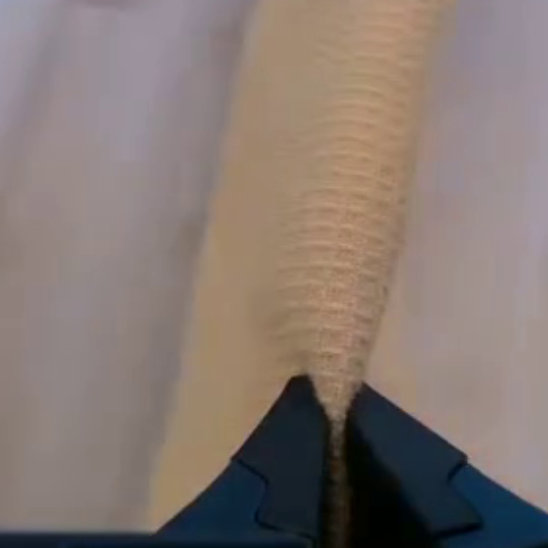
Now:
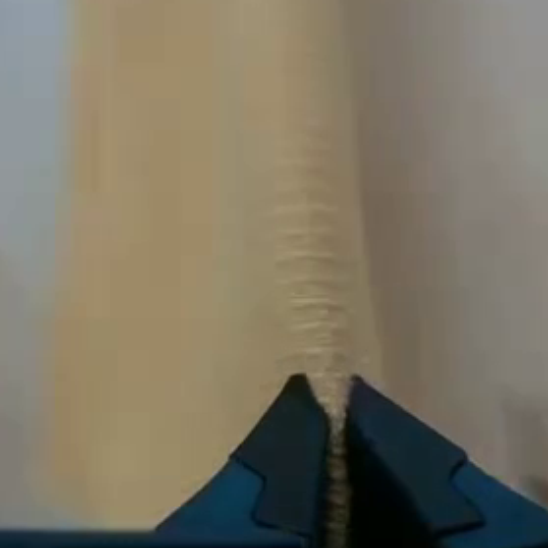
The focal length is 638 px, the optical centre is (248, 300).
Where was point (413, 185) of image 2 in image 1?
[397, 339]
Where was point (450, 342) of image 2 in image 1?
hidden
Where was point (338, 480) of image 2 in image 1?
on the gripper
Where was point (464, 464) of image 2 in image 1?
on the gripper
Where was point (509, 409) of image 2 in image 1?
hidden
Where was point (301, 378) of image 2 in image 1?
on the gripper
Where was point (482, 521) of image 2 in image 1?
on the gripper
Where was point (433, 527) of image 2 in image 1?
on the gripper
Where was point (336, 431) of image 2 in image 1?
on the gripper
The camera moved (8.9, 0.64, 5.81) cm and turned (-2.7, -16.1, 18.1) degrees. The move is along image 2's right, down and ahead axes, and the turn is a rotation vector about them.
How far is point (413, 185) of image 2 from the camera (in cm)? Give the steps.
Match in image 1: (397, 339)
Lens distortion: small
With the camera's turn undone = (397, 339) rotated by (2.7, 16.1, -18.1) degrees = (603, 228)
Parallax in x = 603 - 413 = 190 px
Pixels from centre = 603 - 248 = 355 px
Depth = (focal length × move right - pixels from centre × move ahead) / parallax = (638 × 8.9 - 355 × 5.81) / 190 = (5678.2 - 2062.55) / 190 = 3615.65 / 190 = 19.0 cm
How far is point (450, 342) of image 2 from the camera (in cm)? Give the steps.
Match in image 1: hidden, so can't triangulate
Depth ≈ 18.1 cm
